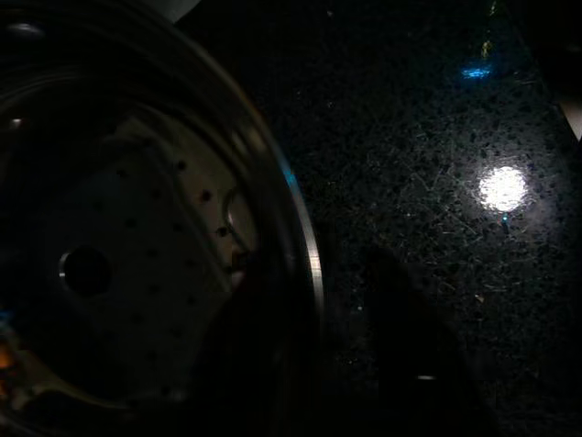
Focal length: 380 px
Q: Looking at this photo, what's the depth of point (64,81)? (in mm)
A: 139
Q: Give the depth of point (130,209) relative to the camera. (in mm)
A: 145
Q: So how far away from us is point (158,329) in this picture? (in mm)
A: 149
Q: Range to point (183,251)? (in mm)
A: 143
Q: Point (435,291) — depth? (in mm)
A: 165
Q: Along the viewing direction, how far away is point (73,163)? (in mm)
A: 148
